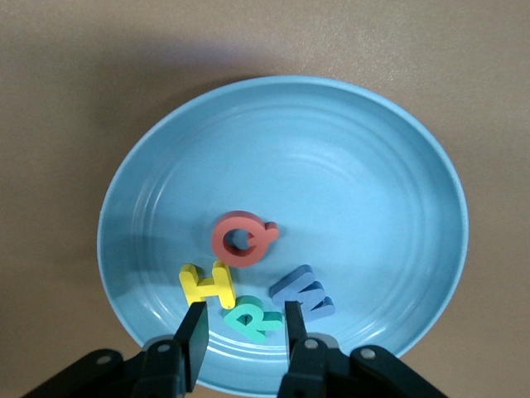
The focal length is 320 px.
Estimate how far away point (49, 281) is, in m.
0.194
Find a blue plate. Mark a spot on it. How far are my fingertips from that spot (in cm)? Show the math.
Where the fingertips would meet: pixel (245, 317), depth ≈ 16.4 cm
Blue plate: pixel (317, 155), depth ≈ 17.0 cm
Ahead = object depth − fingertip depth = 17.0 − 16.4 = 0.6 cm
Right of the fingertips ≈ 3.8 cm
Down from the fingertips ≈ -8.3 cm
Total distance = √(ahead² + right² + down²) = √(0.6² + 3.8² + (-8.3)²) = 9.1 cm
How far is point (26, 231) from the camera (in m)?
0.181
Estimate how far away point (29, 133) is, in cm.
16.1
